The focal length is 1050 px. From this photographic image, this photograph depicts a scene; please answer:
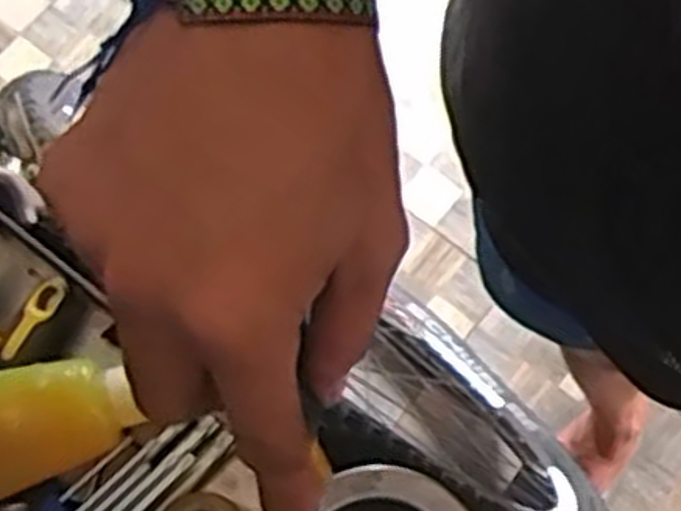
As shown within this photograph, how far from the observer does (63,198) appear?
0.926 feet

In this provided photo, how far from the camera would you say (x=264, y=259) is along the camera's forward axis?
26.9cm

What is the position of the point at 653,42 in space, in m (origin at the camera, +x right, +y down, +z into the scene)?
(0.100, -0.068, 0.334)

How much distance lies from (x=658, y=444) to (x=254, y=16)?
117.2 centimetres

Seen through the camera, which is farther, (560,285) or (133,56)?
(560,285)

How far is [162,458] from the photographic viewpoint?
0.472 metres

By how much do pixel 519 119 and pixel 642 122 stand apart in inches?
2.83

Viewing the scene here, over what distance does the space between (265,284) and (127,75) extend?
0.066 m

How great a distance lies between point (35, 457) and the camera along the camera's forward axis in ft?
1.510

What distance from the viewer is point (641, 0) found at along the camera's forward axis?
0.324 m

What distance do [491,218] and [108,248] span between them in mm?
279

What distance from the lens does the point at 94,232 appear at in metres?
0.278

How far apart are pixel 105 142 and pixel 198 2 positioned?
44 mm

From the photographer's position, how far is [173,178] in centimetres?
27.1

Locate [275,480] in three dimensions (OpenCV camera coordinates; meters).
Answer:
(-0.019, 0.067, 0.313)

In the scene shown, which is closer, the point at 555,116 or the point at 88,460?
the point at 555,116

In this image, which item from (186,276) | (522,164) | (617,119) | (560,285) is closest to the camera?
(186,276)

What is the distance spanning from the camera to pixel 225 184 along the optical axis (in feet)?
0.868

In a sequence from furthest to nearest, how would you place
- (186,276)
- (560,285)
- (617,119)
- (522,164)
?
(560,285), (522,164), (617,119), (186,276)

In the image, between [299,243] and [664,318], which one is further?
[664,318]

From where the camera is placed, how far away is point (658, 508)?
1292 mm

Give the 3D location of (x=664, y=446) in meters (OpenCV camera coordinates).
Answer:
(0.419, 0.247, 1.315)

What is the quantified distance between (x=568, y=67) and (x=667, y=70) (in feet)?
0.155
